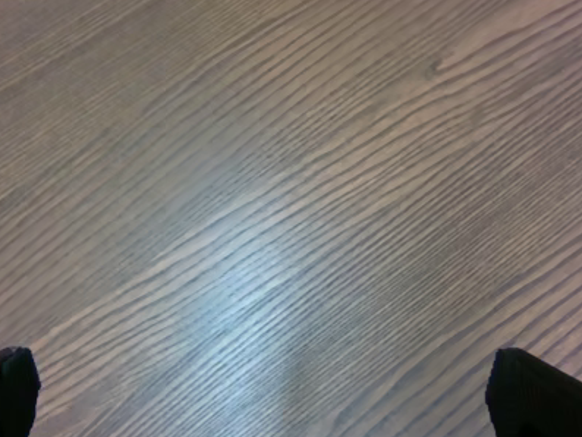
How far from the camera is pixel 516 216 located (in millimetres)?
357

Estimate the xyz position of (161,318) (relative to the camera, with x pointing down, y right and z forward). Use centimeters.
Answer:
(7.4, -9.6, 34.9)

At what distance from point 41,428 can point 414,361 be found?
0.269m

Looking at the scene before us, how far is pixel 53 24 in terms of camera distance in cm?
41.8

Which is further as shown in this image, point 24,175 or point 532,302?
point 24,175

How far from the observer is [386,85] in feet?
1.269

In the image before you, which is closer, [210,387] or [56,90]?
[210,387]

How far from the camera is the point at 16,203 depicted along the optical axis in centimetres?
37.7

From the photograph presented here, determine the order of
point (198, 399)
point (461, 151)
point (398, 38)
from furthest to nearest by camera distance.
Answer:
point (398, 38), point (461, 151), point (198, 399)

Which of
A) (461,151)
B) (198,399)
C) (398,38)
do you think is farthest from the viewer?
(398,38)

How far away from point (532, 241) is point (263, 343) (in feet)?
0.675

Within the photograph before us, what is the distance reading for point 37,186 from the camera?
0.379 metres

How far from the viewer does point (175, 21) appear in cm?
41.2

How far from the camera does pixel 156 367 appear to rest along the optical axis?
1.120 feet

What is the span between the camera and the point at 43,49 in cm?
41.2

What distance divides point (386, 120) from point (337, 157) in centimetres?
4.9

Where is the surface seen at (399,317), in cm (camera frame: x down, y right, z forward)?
(6.9, 7.6, 34.3)

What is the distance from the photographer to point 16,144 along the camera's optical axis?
389mm

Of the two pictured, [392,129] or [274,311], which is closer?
[274,311]

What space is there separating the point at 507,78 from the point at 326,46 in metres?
0.146

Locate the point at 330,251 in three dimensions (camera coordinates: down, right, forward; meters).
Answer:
(0.024, 0.029, 0.356)

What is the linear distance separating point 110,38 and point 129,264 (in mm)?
207

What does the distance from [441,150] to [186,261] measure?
0.213 m
